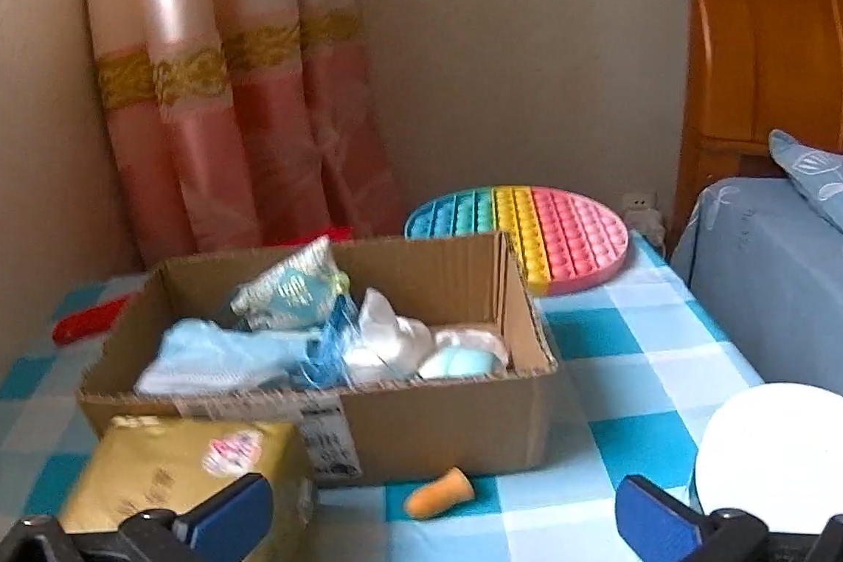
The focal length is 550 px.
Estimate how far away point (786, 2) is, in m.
0.775
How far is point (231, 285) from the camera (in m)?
0.335
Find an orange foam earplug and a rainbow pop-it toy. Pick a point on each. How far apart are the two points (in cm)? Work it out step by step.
Orange foam earplug: pixel (442, 494), depth ≈ 24.5 cm
Rainbow pop-it toy: pixel (569, 241), depth ≈ 45.2 cm
Difference in the image plane ≈ 19.0 cm
Depth difference = 45.2 - 24.5 = 20.7 cm
Distance = sqrt(difference in the image plane^2 + depth difference^2) = sqrt(19.0^2 + 20.7^2) = 28.1 cm
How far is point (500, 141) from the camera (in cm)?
107.8
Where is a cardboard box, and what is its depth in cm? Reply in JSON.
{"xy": [487, 425], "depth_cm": 24.5}
